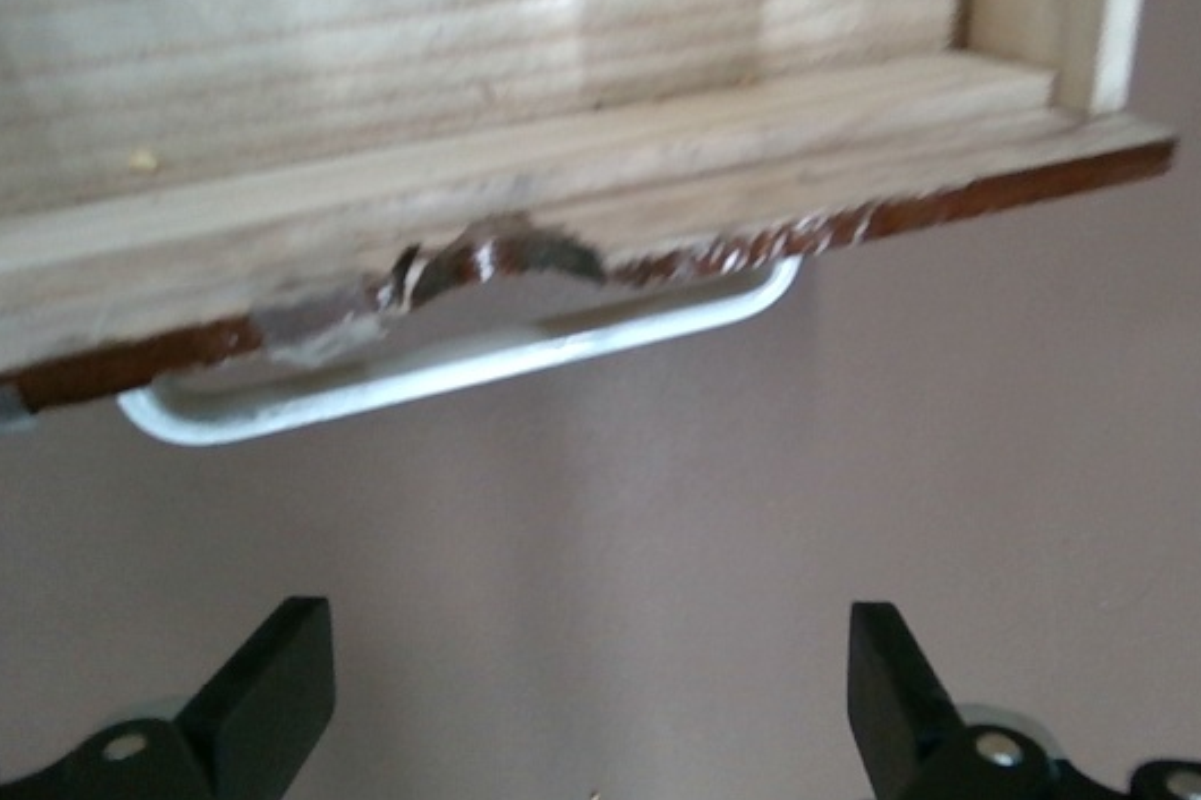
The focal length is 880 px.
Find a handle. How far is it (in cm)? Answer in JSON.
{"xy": [171, 413], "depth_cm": 19.1}
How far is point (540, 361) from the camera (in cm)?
21.7
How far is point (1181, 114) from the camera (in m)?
0.41
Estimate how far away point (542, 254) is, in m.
0.18
